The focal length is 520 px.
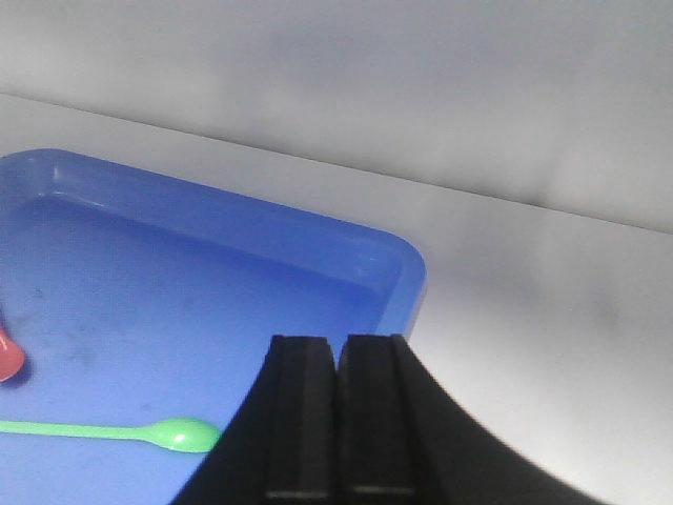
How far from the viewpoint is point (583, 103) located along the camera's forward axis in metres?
0.386

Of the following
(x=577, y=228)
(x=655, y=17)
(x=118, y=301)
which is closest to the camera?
(x=118, y=301)

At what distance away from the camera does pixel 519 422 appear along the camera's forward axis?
26.2 cm

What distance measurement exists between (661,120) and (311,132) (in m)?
0.276

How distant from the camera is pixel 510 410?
0.876ft

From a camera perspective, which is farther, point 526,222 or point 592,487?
point 526,222

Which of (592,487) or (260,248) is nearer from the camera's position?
(592,487)

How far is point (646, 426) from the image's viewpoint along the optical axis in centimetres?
26.3

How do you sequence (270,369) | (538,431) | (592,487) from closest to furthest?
1. (270,369)
2. (592,487)
3. (538,431)

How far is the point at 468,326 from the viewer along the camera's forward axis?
1.027 ft

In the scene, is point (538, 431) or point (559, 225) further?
point (559, 225)

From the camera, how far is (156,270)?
335 millimetres

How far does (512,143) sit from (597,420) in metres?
0.228

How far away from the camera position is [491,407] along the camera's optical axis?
0.268 m

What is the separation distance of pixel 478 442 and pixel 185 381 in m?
0.218

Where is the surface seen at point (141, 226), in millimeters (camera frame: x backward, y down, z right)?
(-373, -6, -140)

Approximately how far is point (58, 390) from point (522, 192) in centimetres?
36.4

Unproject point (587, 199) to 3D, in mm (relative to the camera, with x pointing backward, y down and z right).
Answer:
(-424, -29, 204)

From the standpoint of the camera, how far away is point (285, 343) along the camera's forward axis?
4.43 inches

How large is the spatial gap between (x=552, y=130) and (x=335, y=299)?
222 millimetres

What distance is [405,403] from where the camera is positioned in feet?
0.304

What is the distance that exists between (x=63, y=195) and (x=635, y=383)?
1.326 ft

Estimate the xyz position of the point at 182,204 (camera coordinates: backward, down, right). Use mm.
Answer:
(-366, -21, -109)
